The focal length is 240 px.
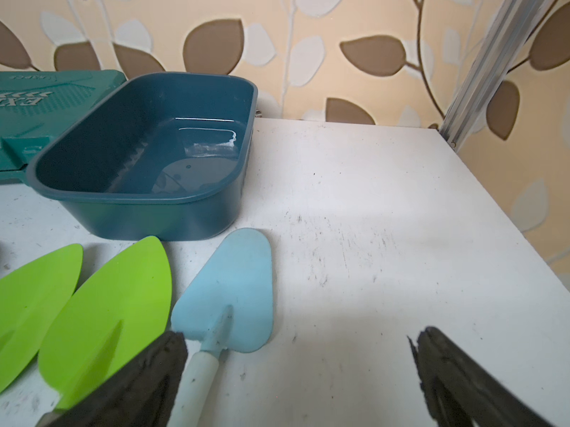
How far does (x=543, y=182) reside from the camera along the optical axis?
285 millimetres

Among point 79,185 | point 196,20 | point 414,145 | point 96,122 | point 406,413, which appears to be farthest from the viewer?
point 414,145

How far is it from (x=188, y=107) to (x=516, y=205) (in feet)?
1.59

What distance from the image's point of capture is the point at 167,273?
0.20 m

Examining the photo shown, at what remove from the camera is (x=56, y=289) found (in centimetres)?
19.2

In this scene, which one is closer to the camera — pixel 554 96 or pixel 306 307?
pixel 306 307

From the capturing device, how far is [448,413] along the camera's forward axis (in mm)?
74

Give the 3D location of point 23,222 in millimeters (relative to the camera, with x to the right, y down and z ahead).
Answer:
(-248, 8, 240)

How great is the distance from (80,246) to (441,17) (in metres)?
0.50

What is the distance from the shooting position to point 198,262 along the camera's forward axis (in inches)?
8.60

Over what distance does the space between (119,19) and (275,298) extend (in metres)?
0.42

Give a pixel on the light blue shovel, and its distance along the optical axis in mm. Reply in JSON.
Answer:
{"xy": [229, 288], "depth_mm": 198}

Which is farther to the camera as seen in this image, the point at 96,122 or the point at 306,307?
the point at 96,122

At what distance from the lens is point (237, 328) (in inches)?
7.08

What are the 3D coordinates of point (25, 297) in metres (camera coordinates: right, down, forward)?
(-0.193, 0.058, 0.189)

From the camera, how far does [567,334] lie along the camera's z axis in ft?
0.62

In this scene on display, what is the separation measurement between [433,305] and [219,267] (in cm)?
18.6

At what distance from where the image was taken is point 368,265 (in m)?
0.23
